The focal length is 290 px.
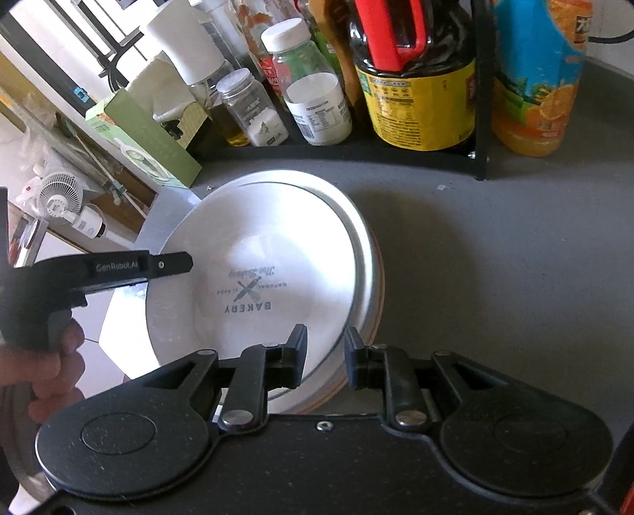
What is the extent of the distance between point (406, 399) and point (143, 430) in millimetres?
60

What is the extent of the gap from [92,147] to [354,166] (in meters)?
1.222

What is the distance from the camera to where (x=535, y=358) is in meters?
0.167

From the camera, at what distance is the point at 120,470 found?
0.108 feet

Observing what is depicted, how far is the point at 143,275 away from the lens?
0.171 m

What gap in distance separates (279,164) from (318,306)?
0.644 ft

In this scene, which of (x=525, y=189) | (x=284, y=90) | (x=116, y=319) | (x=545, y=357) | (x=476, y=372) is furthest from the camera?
(x=116, y=319)

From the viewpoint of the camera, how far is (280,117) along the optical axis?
328mm

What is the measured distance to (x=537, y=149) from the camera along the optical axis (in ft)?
0.682

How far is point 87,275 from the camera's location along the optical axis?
0.124m

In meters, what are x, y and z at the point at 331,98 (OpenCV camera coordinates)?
(0.007, -0.153, 0.244)

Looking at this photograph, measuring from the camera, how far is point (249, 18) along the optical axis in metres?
0.200

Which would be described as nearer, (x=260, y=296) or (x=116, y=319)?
(x=260, y=296)

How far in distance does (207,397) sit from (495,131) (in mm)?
304

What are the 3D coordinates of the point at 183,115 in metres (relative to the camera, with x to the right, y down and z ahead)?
(-0.202, -0.211, 0.348)

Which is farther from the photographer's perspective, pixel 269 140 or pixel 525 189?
pixel 269 140

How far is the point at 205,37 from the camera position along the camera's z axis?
222 millimetres

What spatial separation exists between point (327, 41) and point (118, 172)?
1.227 m

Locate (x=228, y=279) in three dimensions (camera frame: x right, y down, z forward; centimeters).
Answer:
(-7.5, 1.3, 22.3)

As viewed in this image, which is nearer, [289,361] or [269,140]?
[289,361]

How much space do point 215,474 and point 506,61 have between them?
27.7 centimetres

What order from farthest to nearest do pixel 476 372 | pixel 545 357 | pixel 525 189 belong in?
pixel 525 189 > pixel 545 357 > pixel 476 372

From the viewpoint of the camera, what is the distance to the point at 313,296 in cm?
19.8
